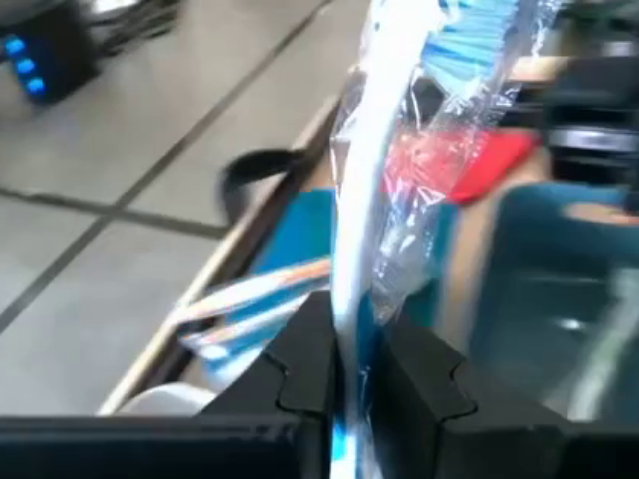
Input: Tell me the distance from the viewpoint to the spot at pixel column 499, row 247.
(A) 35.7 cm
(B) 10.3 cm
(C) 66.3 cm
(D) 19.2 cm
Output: A
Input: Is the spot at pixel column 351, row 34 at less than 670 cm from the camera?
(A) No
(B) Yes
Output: B
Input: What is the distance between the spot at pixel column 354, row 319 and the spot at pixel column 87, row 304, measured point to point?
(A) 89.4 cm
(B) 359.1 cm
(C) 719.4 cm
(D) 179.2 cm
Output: D
